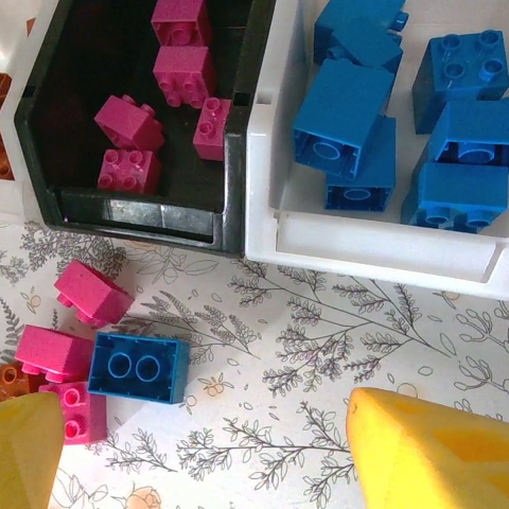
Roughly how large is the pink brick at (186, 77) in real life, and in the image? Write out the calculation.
Physical size ≈ 3.8 cm
Edge pixels: (155, 77), (215, 77)
Size in the image = 215 − 155 = 60 px
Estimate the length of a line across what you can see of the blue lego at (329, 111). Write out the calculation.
Physical size ≈ 3.2 cm
Edge pixels: (305, 101), (373, 129)
Size in the image = √((373 − 305)² + (129 − 101)²) = 74 px
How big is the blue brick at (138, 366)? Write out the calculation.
Physical size ≈ 5.0 cm
Edge pixels: (93, 361), (185, 373)
Size in the image = √((185 − 93)² + (373 − 361)²) = 93 px
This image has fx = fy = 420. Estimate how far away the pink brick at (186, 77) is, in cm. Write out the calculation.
Distance = focal length × physical size / size in the image = 420 × 3.8 / 60 = 26.6 cm
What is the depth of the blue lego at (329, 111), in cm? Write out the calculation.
Distance = focal length × physical size / size in the image = 420 × 3.2 / 74 = 18.2 cm
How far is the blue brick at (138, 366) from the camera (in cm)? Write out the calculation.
Distance = focal length × physical size / size in the image = 420 × 5.0 / 93 = 22.6 cm
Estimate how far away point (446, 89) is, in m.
0.195
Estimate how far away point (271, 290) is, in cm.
23.0
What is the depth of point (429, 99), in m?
0.205
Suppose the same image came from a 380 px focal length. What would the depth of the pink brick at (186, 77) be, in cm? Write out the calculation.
Distance = focal length × physical size / size in the image = 380 × 3.8 / 60 = 24.1 cm
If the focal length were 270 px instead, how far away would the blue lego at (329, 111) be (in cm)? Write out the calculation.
Distance = focal length × physical size / size in the image = 270 × 3.2 / 74 = 11.7 cm
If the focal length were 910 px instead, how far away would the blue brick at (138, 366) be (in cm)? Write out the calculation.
Distance = focal length × physical size / size in the image = 910 × 5.0 / 93 = 48.9 cm
